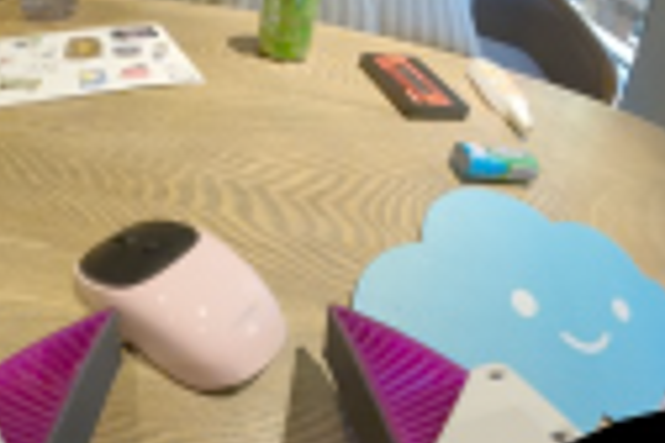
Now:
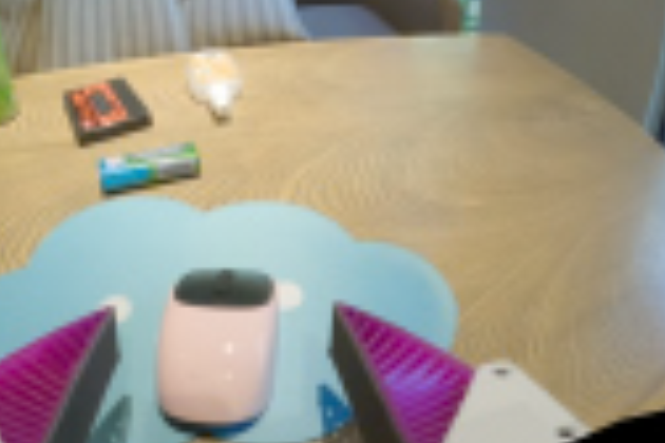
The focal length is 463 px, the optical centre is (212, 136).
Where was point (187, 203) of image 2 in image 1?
[536, 209]
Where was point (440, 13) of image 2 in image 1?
[600, 83]
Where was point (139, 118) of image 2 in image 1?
[460, 108]
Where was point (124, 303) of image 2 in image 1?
[528, 296]
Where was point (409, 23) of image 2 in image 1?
[568, 85]
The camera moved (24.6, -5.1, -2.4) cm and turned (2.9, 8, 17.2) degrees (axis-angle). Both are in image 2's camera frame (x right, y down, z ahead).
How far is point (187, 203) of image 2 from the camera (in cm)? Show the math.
In image 1: (536, 209)
Lens distortion: too large to triangulate
Depth ≈ 36.3 cm
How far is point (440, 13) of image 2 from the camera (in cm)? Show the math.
In image 1: (600, 83)
Lens distortion: too large to triangulate
Depth ≈ 107.8 cm
